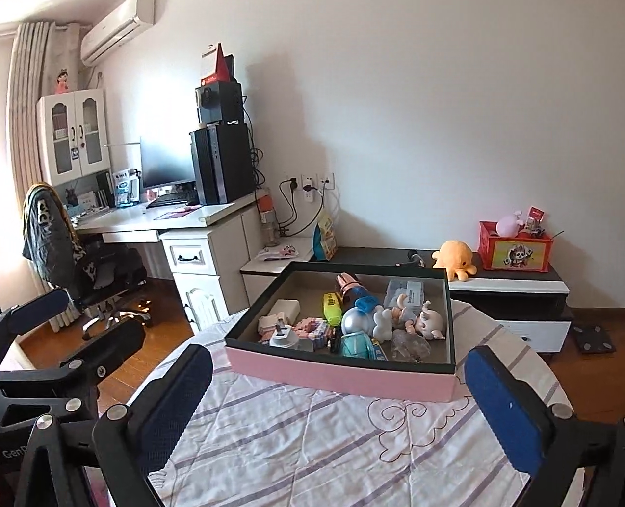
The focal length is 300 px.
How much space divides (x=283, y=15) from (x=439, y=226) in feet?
4.560

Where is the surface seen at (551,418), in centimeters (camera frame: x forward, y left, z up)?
(5.7, -6.9, -4.8)

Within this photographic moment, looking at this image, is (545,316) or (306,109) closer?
(545,316)

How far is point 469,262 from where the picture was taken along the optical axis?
3.718ft

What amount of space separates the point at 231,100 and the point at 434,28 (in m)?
1.038

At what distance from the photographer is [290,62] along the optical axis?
132.4 cm

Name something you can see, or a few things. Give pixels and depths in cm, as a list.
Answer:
- silver ball [357,322]: 39.8 cm
- low cabinet [509,287]: 102.4 cm
- white plug [282,336]: 35.7 cm
- office chair [96,280]: 148.7 cm
- white desk [184,221]: 120.3 cm
- yellow highlighter [331,307]: 46.1 cm

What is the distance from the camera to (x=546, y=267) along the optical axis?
106.5 cm

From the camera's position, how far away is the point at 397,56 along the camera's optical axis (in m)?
1.157

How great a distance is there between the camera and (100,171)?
1954 mm

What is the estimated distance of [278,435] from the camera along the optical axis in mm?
280

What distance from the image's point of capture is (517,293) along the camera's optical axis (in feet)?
3.275

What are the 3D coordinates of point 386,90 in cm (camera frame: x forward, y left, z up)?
(123.9, -33.0, 76.8)

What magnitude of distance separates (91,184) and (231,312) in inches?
71.54

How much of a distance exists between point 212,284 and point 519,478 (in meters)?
1.281

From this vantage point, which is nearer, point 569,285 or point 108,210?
point 569,285

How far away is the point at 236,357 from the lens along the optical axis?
0.369m

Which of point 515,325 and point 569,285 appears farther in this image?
point 569,285
